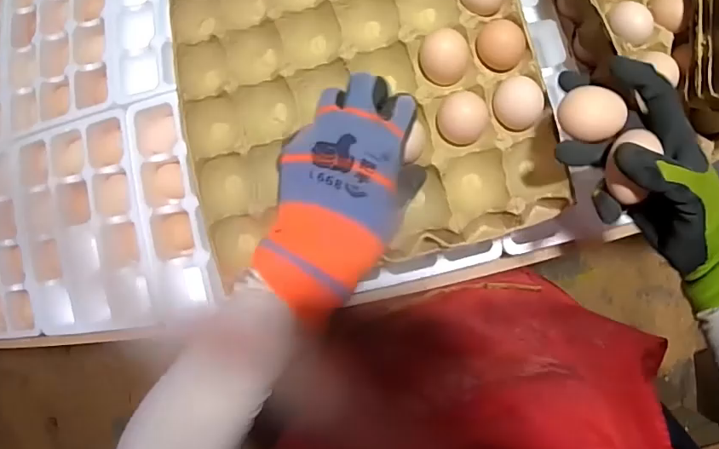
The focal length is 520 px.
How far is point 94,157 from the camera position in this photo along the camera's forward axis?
0.562 metres

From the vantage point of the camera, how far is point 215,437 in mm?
302

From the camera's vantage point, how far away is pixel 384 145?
0.322 m

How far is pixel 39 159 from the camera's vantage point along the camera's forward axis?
0.546m

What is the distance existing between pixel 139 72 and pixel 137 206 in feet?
0.495

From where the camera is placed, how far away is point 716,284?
0.995 feet

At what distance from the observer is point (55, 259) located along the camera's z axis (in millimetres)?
556

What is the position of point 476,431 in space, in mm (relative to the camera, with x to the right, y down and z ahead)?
(52, 101, 233)

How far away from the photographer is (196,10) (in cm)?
42.9

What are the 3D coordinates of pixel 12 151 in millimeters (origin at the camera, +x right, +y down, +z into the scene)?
(-444, -70, 555)

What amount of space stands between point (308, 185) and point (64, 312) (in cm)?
41.9

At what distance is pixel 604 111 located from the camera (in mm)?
324

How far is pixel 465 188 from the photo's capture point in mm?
418

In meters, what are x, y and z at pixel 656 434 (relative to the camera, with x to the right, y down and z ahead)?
(0.142, 0.113, 0.217)
